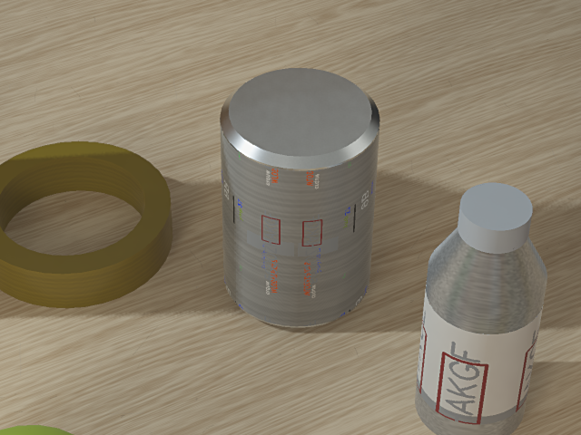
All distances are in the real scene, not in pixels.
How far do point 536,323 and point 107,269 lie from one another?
21.6cm

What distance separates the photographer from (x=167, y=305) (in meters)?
0.764

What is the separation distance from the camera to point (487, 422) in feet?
2.264

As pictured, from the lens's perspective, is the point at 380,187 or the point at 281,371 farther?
the point at 380,187

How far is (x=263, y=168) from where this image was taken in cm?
68.5

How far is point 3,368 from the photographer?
73.2 cm

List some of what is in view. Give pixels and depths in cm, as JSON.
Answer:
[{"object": "bottle", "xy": [481, 317], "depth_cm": 64.4}]

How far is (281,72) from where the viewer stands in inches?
28.60

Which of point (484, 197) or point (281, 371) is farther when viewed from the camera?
point (281, 371)

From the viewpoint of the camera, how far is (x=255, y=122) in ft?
2.289

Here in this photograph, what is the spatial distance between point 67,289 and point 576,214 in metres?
0.273

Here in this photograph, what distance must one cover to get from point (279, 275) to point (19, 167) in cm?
16.7

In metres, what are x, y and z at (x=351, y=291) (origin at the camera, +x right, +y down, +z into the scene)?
(0.030, 0.036, 0.747)

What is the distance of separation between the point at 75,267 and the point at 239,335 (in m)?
0.087

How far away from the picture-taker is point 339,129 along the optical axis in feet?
2.280

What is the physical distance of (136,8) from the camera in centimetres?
95.6

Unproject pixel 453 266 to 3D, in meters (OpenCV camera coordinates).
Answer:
(0.069, 0.021, 0.645)

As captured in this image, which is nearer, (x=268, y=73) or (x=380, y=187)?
(x=268, y=73)
